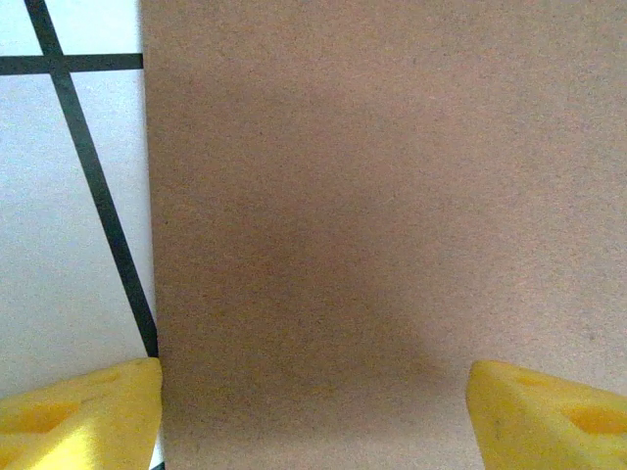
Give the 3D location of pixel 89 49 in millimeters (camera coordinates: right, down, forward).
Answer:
(-53, -45, 91)

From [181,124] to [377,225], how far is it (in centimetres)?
5.9

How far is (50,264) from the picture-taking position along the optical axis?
84 mm

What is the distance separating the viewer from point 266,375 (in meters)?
0.103

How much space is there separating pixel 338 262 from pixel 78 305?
64mm

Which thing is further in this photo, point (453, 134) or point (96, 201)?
point (453, 134)

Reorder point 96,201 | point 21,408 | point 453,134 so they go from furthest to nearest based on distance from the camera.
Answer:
point 453,134 > point 96,201 > point 21,408

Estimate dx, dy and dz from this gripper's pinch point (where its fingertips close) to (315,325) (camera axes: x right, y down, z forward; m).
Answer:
(0.000, -0.010, 0.012)

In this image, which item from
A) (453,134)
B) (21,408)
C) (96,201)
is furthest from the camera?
(453,134)

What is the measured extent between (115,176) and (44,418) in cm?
5.3

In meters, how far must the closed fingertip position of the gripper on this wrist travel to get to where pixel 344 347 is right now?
0.016

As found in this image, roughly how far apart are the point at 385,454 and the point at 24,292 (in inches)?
4.05

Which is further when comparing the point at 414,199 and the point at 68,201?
the point at 414,199

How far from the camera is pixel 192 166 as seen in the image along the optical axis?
0.327ft

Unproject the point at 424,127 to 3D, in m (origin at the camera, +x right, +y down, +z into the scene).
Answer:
(0.032, -0.031, 0.109)

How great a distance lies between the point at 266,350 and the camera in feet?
0.338

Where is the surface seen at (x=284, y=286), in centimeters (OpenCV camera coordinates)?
(-0.7, 1.3, 10.4)

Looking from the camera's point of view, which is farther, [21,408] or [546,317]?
[546,317]

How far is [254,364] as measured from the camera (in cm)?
10.2

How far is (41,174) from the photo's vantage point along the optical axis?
0.084 metres

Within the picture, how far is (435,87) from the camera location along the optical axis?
0.109 meters

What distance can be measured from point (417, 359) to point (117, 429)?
0.077 metres

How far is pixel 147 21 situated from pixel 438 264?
0.334 feet

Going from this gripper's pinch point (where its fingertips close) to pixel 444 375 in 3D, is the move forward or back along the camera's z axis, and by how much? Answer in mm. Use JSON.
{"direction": "forward", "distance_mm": 19}

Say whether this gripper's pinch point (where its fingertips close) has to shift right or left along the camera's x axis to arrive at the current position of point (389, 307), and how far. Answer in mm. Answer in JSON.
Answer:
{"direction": "right", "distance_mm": 21}

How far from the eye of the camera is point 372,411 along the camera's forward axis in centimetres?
10.9

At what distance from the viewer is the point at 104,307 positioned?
3.54 inches
